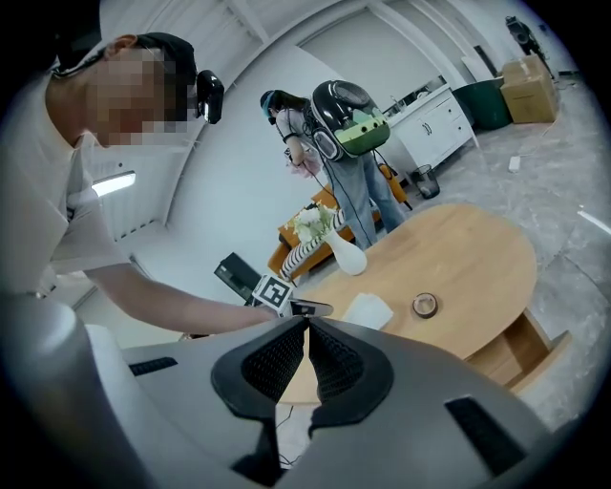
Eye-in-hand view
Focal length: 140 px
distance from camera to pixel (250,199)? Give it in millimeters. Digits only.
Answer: 1957
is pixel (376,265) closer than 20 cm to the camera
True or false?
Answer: false
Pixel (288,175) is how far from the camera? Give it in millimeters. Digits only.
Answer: 1763
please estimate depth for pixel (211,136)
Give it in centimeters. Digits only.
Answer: 158.3
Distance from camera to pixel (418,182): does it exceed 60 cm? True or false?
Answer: true
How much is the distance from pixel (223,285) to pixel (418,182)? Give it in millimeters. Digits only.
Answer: 3630
